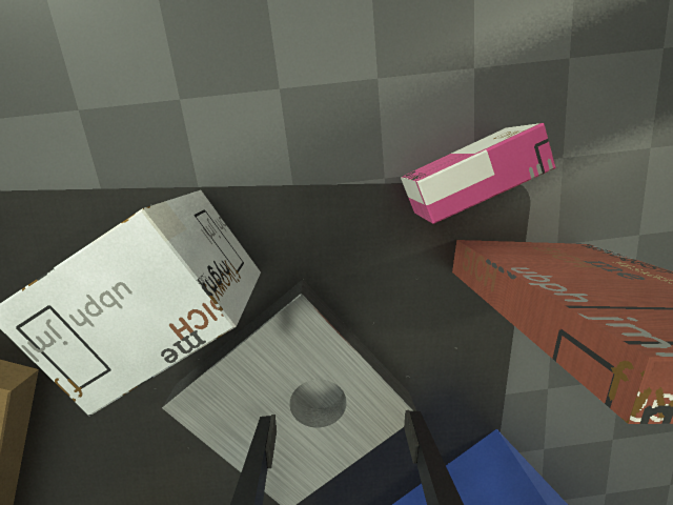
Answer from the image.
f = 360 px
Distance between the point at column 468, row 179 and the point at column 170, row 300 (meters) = 0.13
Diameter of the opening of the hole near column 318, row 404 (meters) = 0.03
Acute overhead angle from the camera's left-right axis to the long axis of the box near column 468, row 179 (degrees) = 25
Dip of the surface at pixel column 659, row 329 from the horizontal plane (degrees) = 90
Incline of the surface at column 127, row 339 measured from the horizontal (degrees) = 0
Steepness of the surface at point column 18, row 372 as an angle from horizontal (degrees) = 90
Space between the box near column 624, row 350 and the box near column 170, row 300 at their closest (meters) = 0.11
